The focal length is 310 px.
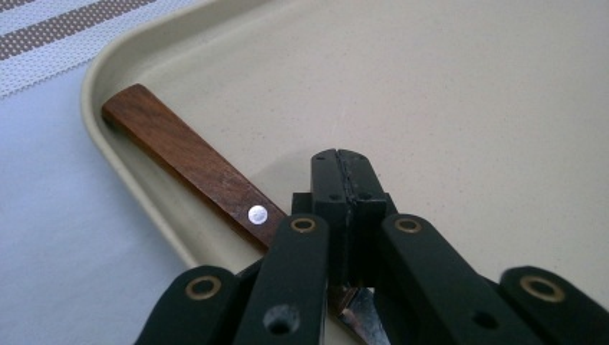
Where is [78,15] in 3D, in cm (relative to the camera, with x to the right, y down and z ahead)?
(-9.2, -6.4, 12.6)

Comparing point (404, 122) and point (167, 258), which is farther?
point (404, 122)

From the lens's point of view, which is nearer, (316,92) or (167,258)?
(167,258)

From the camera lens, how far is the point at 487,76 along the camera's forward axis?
0.155 metres

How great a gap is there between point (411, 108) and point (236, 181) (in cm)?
8.4

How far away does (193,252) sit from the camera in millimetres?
93

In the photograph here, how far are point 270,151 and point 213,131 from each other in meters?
0.022

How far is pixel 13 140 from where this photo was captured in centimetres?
10.3

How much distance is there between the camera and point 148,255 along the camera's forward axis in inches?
3.79

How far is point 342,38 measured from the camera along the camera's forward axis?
14.5 centimetres

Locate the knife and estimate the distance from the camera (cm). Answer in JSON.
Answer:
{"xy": [187, 157], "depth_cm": 9.7}

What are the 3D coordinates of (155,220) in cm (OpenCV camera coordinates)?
(-4.2, 1.3, 8.7)

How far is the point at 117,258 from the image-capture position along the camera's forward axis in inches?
3.72

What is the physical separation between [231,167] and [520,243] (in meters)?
0.115

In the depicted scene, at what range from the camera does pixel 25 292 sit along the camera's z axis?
87 millimetres

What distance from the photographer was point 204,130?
115 mm

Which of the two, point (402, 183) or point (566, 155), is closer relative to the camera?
point (402, 183)

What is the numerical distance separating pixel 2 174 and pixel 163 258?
5.8 cm
